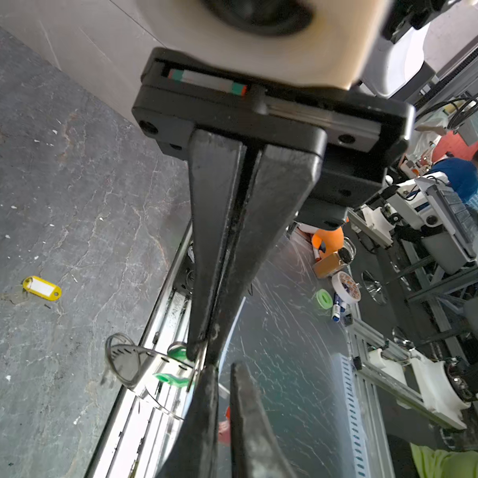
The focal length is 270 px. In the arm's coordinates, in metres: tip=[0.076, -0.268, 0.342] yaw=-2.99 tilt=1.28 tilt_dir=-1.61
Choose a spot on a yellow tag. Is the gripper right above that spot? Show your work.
Yellow tag: at (38, 286)
Spot straight below the gripper: (65, 466)
Offset right in the picture ≈ -0.102 m
Offset up in the picture ≈ 0.176 m
Picture right, in the arm's axes = (cos(yaw), sin(yaw)) = (cos(-2.99), sin(-2.99)) = (-0.989, -0.151)
Picture up, in the arm's axes = (-sin(yaw), cos(yaw)) = (0.151, -0.989)
Move = offset right × picture right + offset up × picture up = -0.102 × (-0.989, -0.151) + 0.176 × (0.151, -0.989) = (0.127, -0.159) m
Goal = tip + move = (0.076, -0.268) + (0.127, -0.159) = (0.203, -0.427) m
Length of the move = √(0.127² + (-0.159)²) = 0.203 m
Lined up (within 0.02 m)? 0.203 ≥ 0.02, so no
